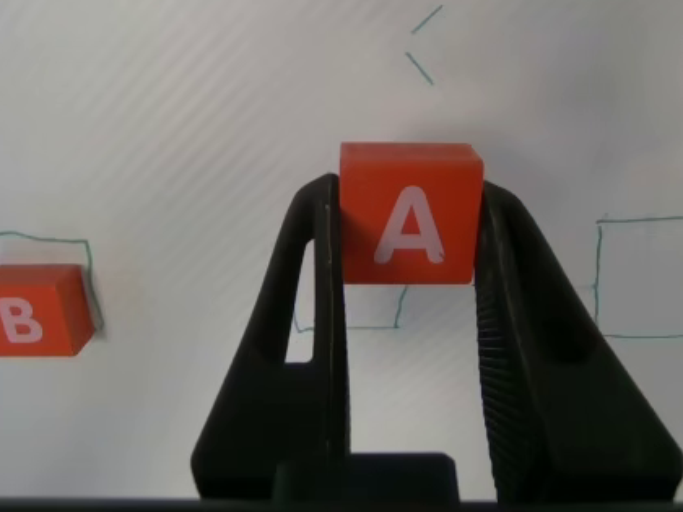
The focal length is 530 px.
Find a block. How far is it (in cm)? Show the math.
Pixel: (408, 184)
Edge pixels: (342, 213), (478, 213)
Span in the image = 478 - 342 = 136 px
Actual span: about 2.8 cm
Depth = focal length * actual span / span in the image = 530 * 2.8 / 136 = 10.9 cm
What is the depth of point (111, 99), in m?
0.17
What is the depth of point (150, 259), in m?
0.18
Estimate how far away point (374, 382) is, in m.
0.20
